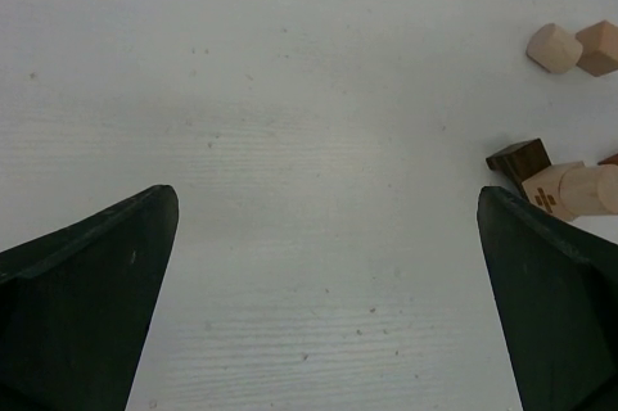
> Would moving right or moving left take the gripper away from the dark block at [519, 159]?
left
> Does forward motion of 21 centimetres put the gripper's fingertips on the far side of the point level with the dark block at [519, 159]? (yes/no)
yes
